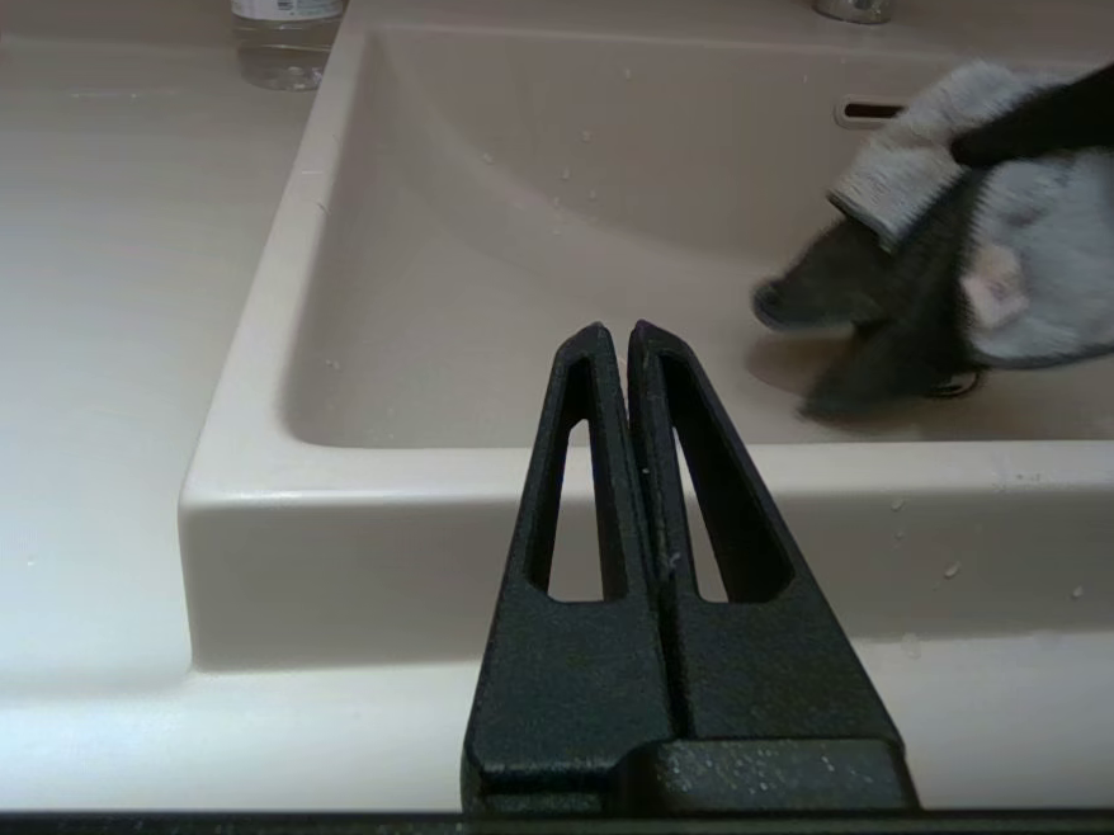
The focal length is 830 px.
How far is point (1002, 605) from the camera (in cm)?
21.4
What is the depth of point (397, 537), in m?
0.179
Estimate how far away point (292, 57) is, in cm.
48.9
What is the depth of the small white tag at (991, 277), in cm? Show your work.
Physical size: about 2.8 cm
Edges: (979, 248), (1011, 320)
Apparent size = sqrt((1011 - 979)^2 + (320 - 248)^2) = 79 px
Depth = focal length * physical size / apparent size = 830 * 2.8 / 79 = 29.4 cm
